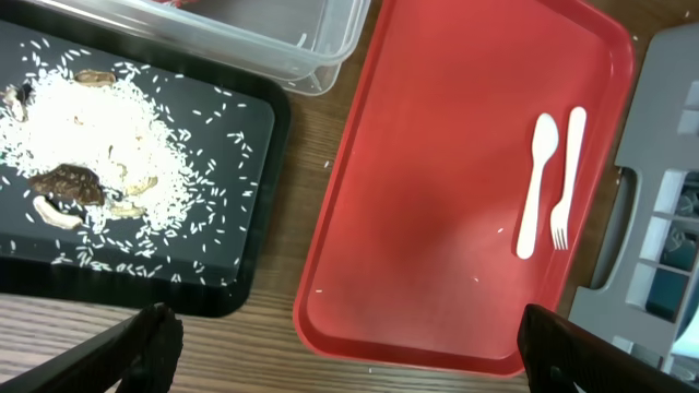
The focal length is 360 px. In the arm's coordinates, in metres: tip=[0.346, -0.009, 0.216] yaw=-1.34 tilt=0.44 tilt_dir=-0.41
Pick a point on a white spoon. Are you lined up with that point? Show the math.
White spoon: at (544, 143)
Spot straight below the gripper: (278, 209)
Error right in the image ≈ 0.279 m
Error up in the image ≈ 0.065 m
Image right, in the arm's axes = (cos(yaw), sin(yaw)) = (cos(-1.34), sin(-1.34)) = (0.229, -0.973)
Image up, in the arm's axes = (-sin(yaw), cos(yaw)) = (0.973, 0.229)
Move = error right · image right + error up · image up = 0.279 · (0.229, -0.973) + 0.065 · (0.973, 0.229) = (0.127, -0.257) m
New position = tip + move = (0.346, -0.009) + (0.127, -0.257) = (0.473, -0.266) m
Length of the move = √(0.127² + (-0.257)²) = 0.287 m
Lined up (within 0.02 m)? 0.287 ≥ 0.02, so no
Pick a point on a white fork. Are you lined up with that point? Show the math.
White fork: at (579, 115)
Spot straight below the gripper: (278, 209)
Error right in the image ≈ 0.325 m
Error up in the image ≈ 0.096 m
Image right, in the arm's axes = (cos(yaw), sin(yaw)) = (cos(-1.34), sin(-1.34)) = (0.229, -0.973)
Image up, in the arm's axes = (-sin(yaw), cos(yaw)) = (0.973, 0.229)
Move = error right · image right + error up · image up = 0.325 · (0.229, -0.973) + 0.096 · (0.973, 0.229) = (0.168, -0.294) m
New position = tip + move = (0.346, -0.009) + (0.168, -0.294) = (0.514, -0.303) m
Length of the move = √(0.168² + (-0.294)²) = 0.339 m
Lined up (within 0.02 m)? 0.339 ≥ 0.02, so no
